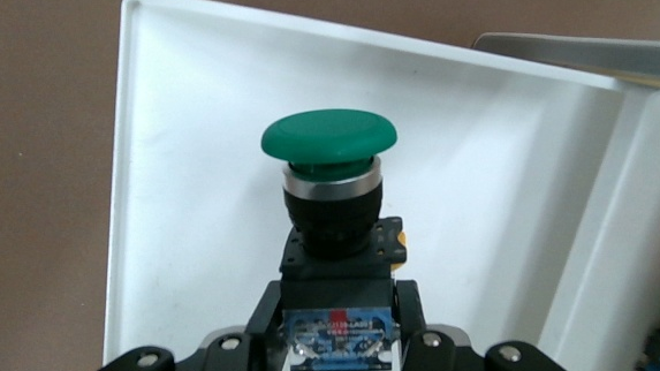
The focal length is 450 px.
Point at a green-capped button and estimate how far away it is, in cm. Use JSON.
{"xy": [328, 144], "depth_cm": 11.8}
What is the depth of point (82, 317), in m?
0.314
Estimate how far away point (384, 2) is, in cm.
29.3
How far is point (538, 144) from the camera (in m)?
0.238
